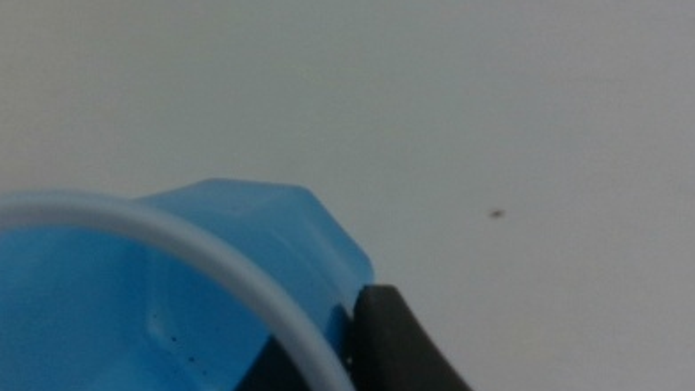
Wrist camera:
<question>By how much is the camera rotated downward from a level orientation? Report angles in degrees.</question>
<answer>84</answer>
